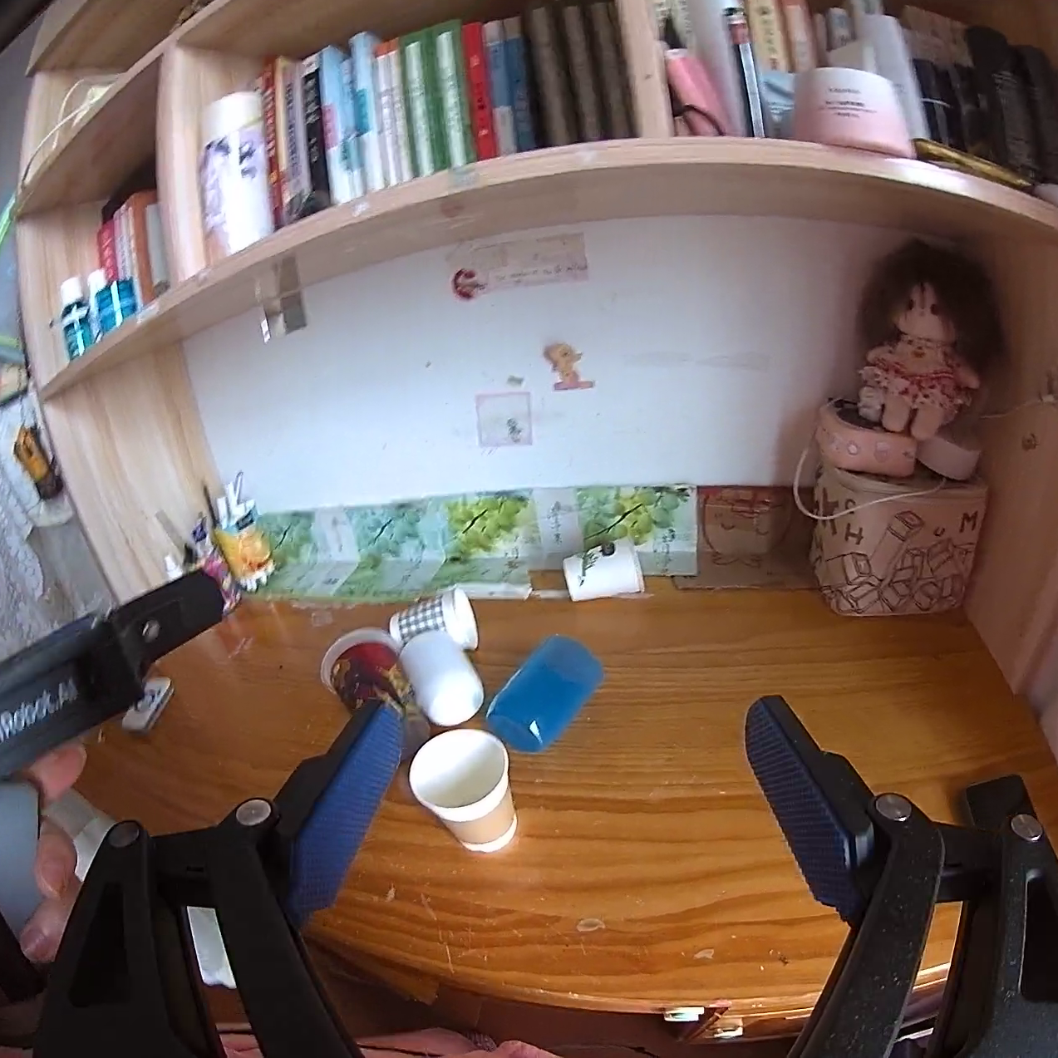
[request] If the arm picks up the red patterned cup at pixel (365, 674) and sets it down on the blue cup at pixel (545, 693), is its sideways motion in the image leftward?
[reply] no
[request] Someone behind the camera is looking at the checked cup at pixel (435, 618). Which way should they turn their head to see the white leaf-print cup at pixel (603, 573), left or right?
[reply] right
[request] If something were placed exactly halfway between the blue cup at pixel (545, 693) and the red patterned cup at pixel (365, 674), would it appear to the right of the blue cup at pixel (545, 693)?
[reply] no
